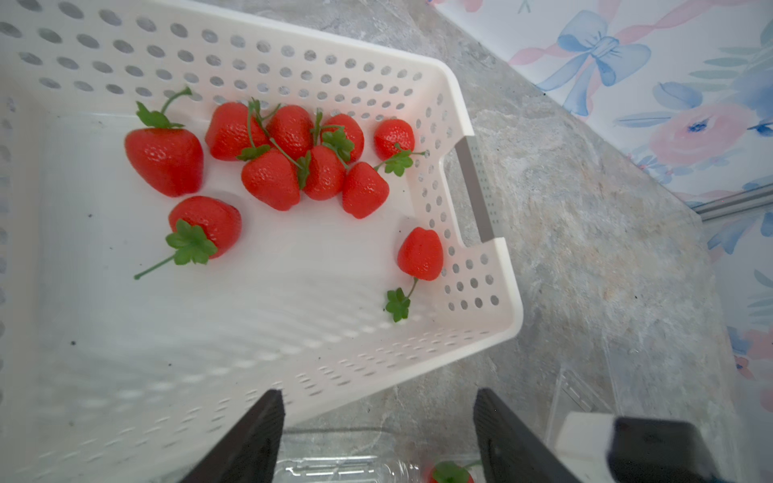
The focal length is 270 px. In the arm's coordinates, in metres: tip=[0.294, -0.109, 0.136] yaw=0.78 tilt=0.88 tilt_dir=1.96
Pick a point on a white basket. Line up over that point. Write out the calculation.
White basket: at (376, 71)
Going straight down, the gripper lands at: (345, 383)
Offset right in the picture ≈ 0.020 m
Offset up in the picture ≈ 0.205 m
Picture right, in the arm's axes = (cos(yaw), sin(yaw)) = (cos(0.78), sin(0.78)) = (0.711, 0.703)
Picture up, in the arm's axes = (-sin(yaw), cos(yaw)) = (-0.703, 0.711)
Move = offset right × picture right + offset up × picture up = 0.020 × (0.711, 0.703) + 0.205 × (-0.703, 0.711) = (-0.130, 0.160) m
Target = tip + move = (0.294, -0.109) + (-0.130, 0.160) = (0.164, 0.051) m
Length of the move = √((-0.130)² + 0.160²) = 0.206 m
Lined up already (within 0.02 m)? 0.206 ≥ 0.02, so no
